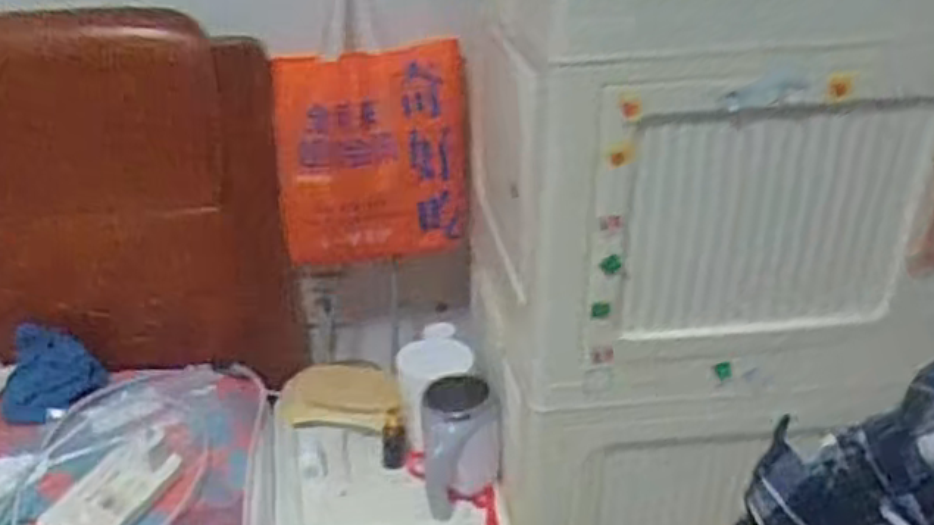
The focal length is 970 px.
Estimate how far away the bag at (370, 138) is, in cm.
130.2
